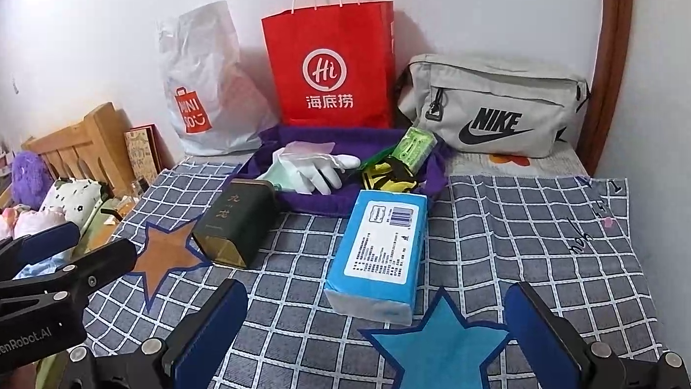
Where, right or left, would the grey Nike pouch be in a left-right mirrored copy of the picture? left
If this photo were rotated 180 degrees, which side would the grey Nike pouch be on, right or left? left
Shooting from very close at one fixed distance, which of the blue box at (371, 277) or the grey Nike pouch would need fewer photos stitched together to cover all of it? the blue box
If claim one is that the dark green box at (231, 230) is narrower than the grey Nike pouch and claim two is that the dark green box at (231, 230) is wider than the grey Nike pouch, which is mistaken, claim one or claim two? claim two
